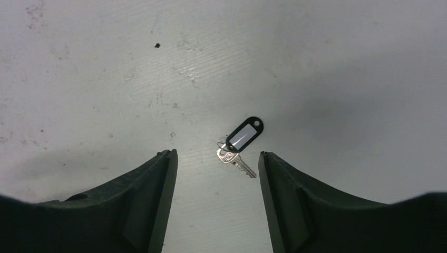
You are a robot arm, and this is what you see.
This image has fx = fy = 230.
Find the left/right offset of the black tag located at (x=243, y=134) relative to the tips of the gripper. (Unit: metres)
0.027 meters right.
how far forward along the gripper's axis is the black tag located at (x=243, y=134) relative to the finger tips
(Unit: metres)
0.073 meters.
